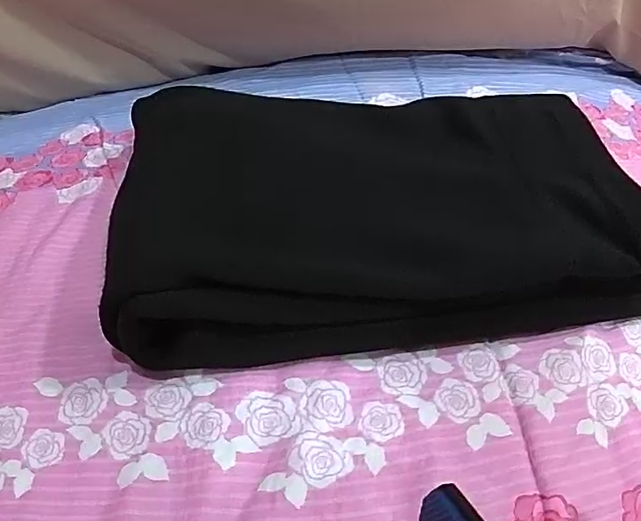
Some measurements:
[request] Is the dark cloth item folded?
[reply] Yes, it is folded.
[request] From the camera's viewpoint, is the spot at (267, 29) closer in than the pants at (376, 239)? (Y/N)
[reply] N
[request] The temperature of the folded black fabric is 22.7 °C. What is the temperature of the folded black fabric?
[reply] The folded black fabric is at 22.7 °C.
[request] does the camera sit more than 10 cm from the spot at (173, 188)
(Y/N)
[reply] Y
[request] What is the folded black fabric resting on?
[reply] A pink and blue floral sheet
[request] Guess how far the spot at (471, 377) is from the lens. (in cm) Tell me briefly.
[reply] Depth: 23.3 cm.
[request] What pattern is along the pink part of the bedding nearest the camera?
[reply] White roses with leaves
